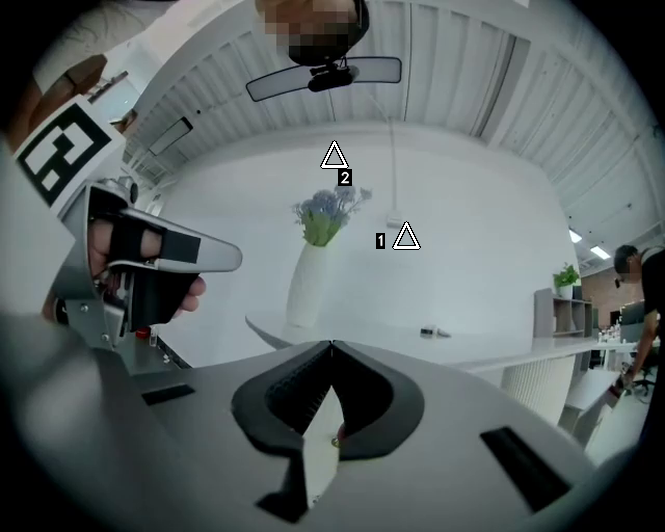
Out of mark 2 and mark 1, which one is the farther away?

Mark 2.

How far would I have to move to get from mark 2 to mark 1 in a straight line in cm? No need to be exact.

91 centimetres.

